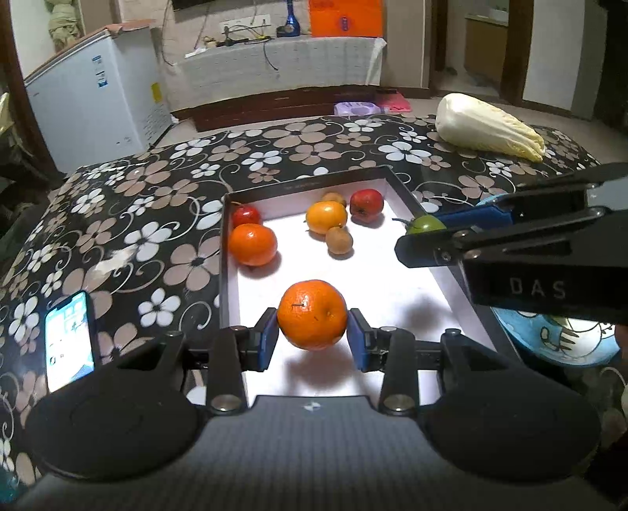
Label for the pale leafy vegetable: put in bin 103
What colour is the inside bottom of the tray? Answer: White
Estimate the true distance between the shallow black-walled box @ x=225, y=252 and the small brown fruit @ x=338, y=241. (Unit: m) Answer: Roughly 0.097 m
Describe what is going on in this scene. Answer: A gripper reaches over a table with a flowered cover, its jaws on either side of an orange fruit in a shallow tray of small fruits and tomato-like items. A second gripper comes in from the right near a green fruit, and a phone and a pale leafy vegetable lie on the table. A white chest-like appliance and a covered bench stand in the room behind.
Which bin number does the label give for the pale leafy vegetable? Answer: Bin 103
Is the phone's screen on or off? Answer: The phone's screen is on.
